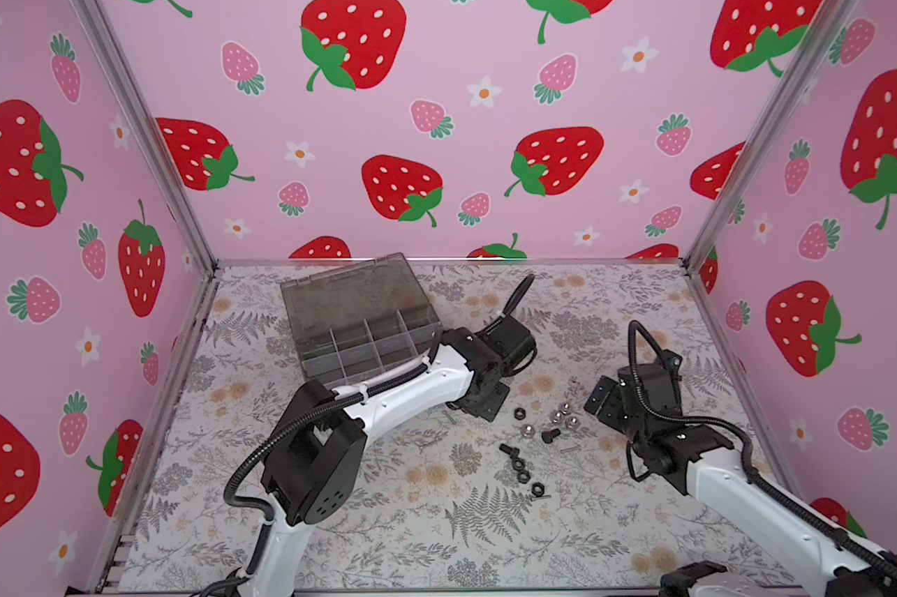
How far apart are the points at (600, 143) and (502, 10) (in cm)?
33.6
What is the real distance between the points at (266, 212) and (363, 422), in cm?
78.1
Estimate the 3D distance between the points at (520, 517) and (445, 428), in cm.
20.6
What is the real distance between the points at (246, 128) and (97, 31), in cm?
26.7
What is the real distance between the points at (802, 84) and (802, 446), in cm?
64.6
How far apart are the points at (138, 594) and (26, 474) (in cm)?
25.0
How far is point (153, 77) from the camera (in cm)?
92.5
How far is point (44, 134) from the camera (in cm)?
74.7
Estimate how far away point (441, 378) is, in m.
0.602
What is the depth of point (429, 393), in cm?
59.5
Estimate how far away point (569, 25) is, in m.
0.858
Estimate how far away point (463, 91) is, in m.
0.950
